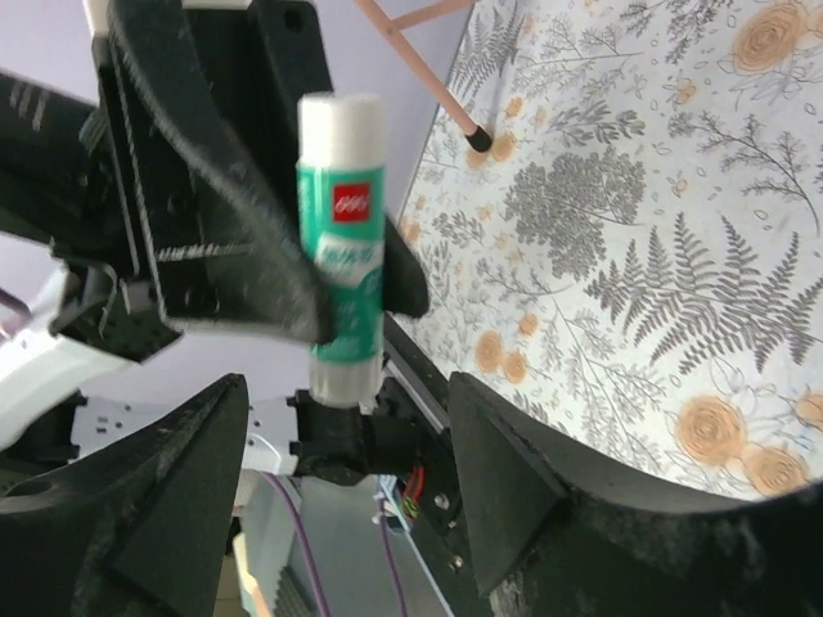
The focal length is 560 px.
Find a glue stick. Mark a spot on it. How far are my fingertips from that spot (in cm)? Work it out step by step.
Where the fingertips would meet: at (346, 383), depth: about 14.9 cm
Glue stick: at (342, 121), depth: about 11.2 cm
Forward = object depth - fingertip depth = 11.2 - 14.9 = -3.7 cm
Right of the fingertips: about -0.1 cm
Down from the fingertips: about -5.7 cm
Distance = sqrt(forward^2 + right^2 + down^2) = sqrt((-3.7)^2 + (-0.1)^2 + (-5.7)^2) = 6.8 cm
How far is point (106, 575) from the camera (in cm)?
6.5
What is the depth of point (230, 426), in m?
0.127
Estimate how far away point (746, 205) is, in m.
0.326
